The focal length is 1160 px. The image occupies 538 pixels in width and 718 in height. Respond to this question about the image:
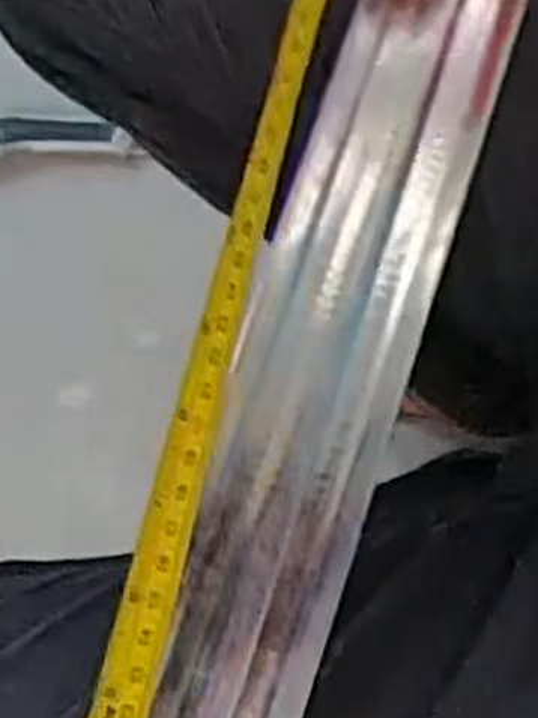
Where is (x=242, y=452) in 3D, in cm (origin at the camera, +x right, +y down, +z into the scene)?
(-0.7, 2.7, 32.9)

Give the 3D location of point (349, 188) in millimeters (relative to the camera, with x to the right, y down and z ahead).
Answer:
(24, -51, 353)

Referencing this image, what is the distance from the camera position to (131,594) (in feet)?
1.012

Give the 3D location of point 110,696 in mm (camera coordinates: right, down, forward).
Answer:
(-42, 89, 301)

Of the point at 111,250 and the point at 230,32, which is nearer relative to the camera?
the point at 230,32

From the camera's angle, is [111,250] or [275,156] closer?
[275,156]

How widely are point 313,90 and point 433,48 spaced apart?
4.5cm

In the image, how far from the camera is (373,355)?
13.57 inches

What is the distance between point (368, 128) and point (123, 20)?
11.9cm

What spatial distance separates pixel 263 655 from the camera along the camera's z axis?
31.8 cm

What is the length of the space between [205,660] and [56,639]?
0.049 metres

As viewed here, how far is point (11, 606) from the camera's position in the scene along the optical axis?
347 millimetres

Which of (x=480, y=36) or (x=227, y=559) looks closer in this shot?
(x=227, y=559)

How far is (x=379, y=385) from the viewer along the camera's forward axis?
34.3 centimetres

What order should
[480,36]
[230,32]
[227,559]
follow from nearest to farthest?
[227,559] → [480,36] → [230,32]

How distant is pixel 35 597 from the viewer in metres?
0.350

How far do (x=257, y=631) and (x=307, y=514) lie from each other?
0.120ft

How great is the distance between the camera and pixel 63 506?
74.6 cm

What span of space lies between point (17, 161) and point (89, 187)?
5.2cm

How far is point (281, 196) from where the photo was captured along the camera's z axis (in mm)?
346

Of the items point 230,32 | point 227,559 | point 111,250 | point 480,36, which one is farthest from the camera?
point 111,250

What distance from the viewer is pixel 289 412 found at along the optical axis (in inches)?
13.16

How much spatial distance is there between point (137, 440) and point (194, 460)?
43.0 centimetres
